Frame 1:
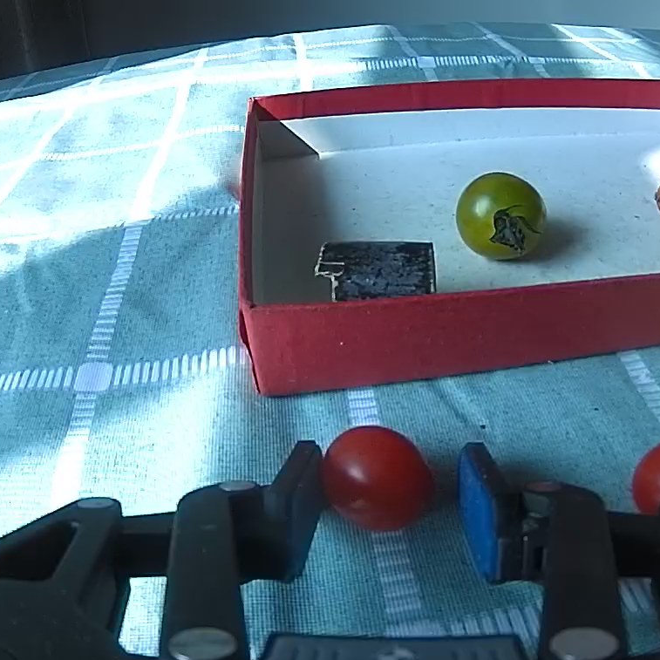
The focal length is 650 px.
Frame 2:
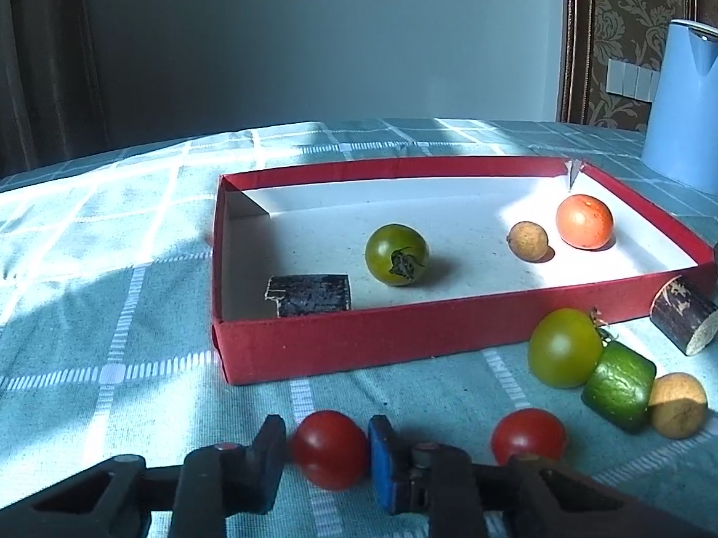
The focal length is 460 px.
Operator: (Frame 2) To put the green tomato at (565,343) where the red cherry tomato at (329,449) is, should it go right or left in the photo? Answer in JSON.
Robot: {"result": "left"}
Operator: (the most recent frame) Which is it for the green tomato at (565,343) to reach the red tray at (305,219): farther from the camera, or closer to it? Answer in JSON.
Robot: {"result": "farther"}
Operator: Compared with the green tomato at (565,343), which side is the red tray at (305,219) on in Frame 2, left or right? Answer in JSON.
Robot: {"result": "left"}
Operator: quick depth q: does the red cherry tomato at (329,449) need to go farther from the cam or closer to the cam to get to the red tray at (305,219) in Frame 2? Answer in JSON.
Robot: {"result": "farther"}
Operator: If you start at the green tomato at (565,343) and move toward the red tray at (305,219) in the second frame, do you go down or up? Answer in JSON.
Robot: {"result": "up"}
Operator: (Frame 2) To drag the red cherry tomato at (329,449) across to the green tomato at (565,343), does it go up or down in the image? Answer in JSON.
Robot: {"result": "up"}
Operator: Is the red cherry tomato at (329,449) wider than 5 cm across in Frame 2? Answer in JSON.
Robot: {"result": false}
